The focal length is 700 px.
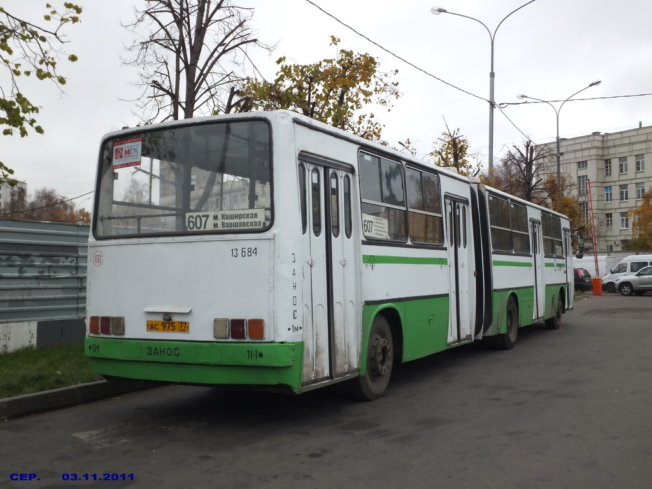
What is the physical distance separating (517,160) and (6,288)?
29461mm

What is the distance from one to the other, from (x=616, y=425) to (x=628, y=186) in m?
79.1

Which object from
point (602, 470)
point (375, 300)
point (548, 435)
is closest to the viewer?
point (602, 470)

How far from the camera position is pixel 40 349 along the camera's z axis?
1050 centimetres

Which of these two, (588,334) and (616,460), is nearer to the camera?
(616,460)

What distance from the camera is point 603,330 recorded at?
17.2 m

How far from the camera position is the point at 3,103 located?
9.34 meters

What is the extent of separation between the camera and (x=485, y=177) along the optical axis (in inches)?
1193

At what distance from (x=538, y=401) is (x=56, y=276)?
7710mm

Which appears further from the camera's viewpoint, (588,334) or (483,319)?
(588,334)

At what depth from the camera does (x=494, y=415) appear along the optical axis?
738 centimetres

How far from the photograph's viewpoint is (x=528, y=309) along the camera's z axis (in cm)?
1478

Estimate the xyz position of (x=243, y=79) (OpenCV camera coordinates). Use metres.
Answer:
(-1.94, -3.89, 16.39)

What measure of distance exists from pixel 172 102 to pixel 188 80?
95 cm

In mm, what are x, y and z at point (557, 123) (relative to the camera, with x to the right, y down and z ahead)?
(13991, -7332, 42031)

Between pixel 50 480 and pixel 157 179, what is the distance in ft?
10.1

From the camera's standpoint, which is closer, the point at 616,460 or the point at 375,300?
the point at 616,460

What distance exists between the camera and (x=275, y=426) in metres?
6.97

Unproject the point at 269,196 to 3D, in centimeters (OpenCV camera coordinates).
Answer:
(-53, -45, 652)

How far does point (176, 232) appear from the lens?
22.5 ft

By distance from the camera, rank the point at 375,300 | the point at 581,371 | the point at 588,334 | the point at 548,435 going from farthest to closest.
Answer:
the point at 588,334
the point at 581,371
the point at 375,300
the point at 548,435

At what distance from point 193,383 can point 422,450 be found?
2222mm

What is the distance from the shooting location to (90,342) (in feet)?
23.4
